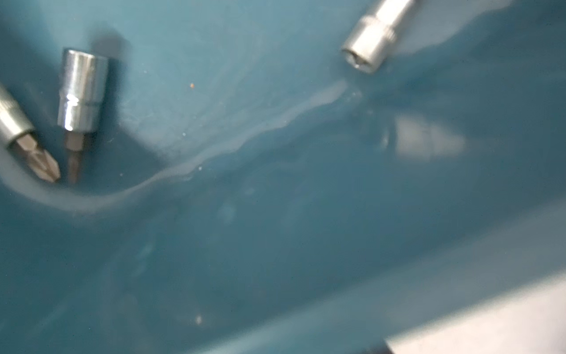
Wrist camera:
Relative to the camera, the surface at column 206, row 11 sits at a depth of 3.1 in.
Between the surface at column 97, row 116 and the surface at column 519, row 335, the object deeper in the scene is the surface at column 519, row 335.
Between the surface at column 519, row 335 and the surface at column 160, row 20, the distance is 5.5 in.
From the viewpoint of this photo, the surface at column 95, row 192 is 3.6 in away.
